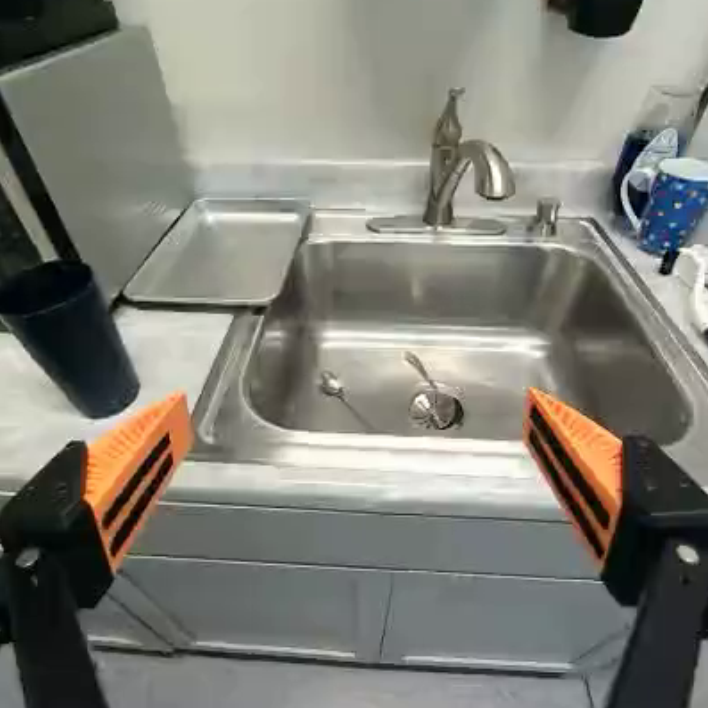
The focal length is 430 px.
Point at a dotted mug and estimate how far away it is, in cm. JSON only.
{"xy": [683, 181], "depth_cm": 65.4}
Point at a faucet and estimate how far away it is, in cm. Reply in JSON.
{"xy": [453, 154], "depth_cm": 66.1}
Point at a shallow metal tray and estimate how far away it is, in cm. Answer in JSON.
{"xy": [227, 252], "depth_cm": 75.8}
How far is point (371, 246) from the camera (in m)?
0.799
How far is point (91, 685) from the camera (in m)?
0.081
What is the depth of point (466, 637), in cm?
75.5
